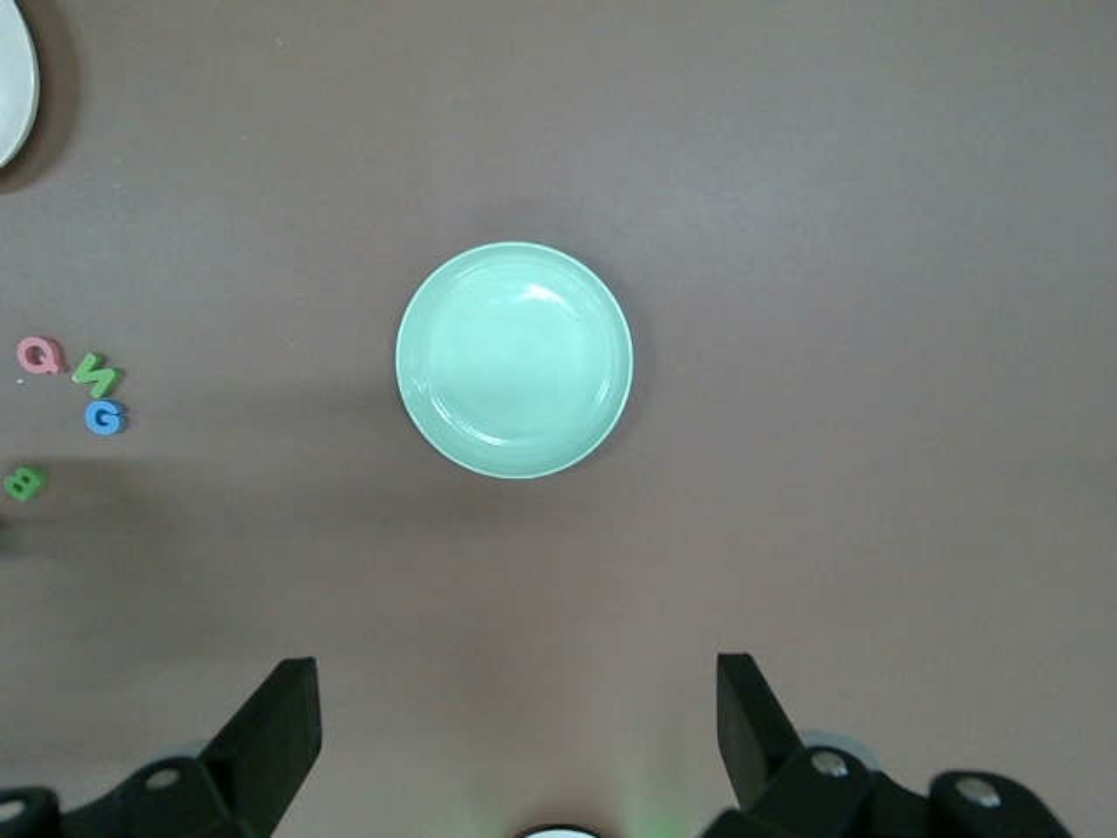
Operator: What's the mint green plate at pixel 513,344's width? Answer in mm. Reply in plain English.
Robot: The width across the mint green plate at pixel 513,344 works out to 198 mm.
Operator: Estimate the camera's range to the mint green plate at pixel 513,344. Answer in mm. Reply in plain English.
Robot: In this image, the depth of the mint green plate at pixel 513,344 is roughly 583 mm.
